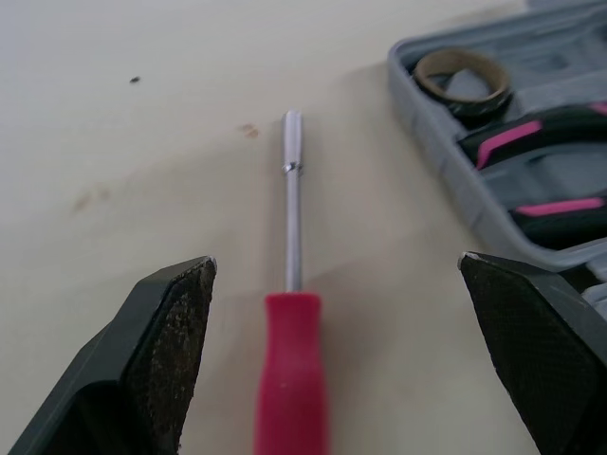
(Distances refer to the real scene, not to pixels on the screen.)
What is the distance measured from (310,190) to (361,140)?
3.5 centimetres

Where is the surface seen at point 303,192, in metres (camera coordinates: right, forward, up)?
(0.000, 0.155, 0.015)

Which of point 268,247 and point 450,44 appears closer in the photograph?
point 268,247

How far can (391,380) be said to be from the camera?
4.59 inches

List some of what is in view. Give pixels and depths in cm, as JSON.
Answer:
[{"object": "pink-handled screwdriver", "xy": [291, 312], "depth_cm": 11.3}]

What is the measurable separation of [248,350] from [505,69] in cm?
15.3

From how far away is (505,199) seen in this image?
140 millimetres

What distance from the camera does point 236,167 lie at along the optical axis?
16.3 centimetres

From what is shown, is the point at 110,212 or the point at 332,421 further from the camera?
the point at 110,212

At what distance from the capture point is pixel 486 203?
0.121 metres

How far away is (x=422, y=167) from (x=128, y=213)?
0.408 feet

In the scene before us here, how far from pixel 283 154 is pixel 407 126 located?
0.059m

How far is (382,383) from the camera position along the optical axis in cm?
11.6

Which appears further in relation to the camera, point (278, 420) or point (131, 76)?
point (131, 76)

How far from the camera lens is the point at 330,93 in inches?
7.17

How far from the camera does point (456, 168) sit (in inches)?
5.16

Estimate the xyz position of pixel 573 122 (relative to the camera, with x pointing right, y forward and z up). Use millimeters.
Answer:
(101, 139, 40)

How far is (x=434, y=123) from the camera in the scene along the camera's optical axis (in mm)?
138
